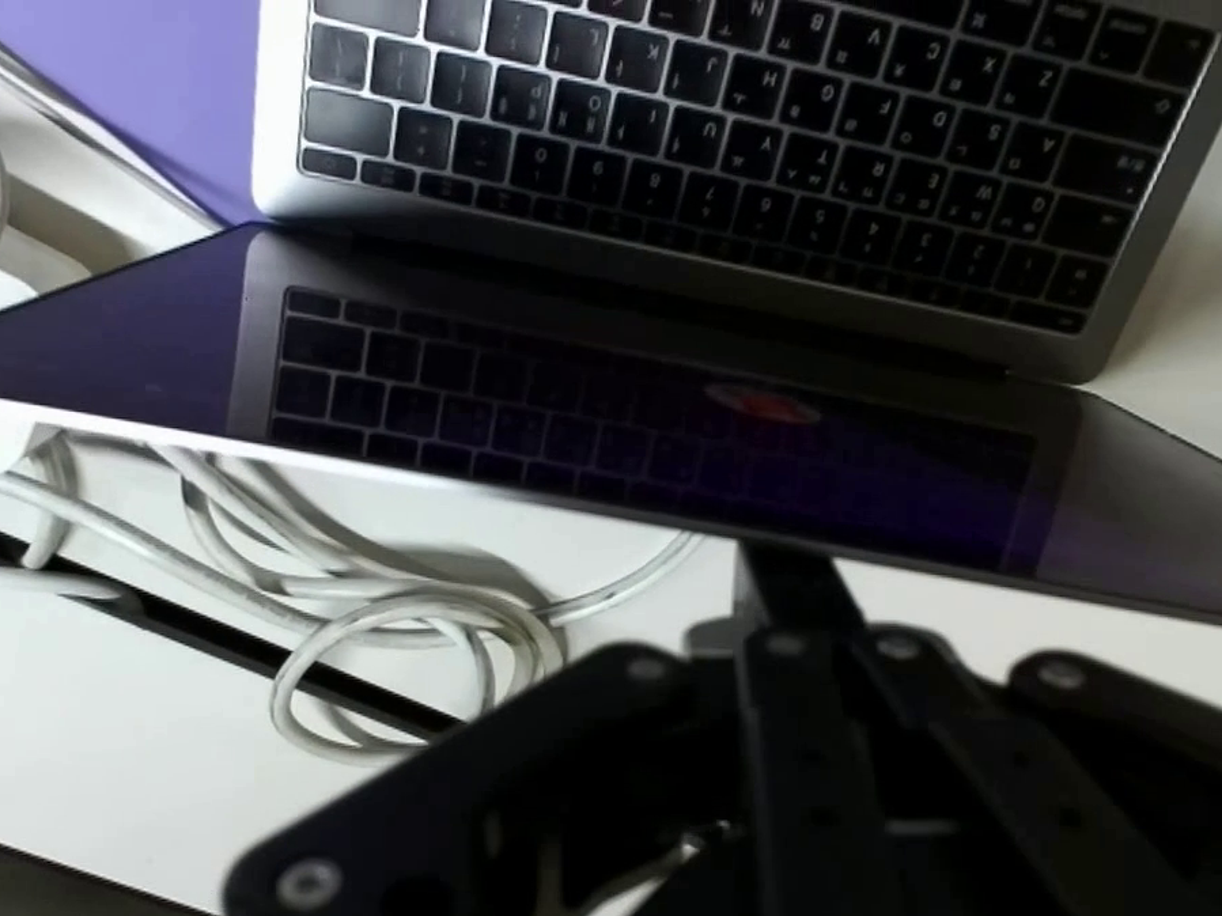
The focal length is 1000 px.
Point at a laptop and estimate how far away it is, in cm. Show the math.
Location: (889, 167)
Edges: (254, 190), (1188, 190)
Size in pixels = 1188 − 254 = 934 px
Actual size ≈ 31.1 cm
Depth = focal length × actual size / size in pixels = 1000 × 31.1 / 934 = 33.3 cm
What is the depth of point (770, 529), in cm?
16.3
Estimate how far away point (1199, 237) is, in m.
0.35
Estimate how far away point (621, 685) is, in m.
0.12
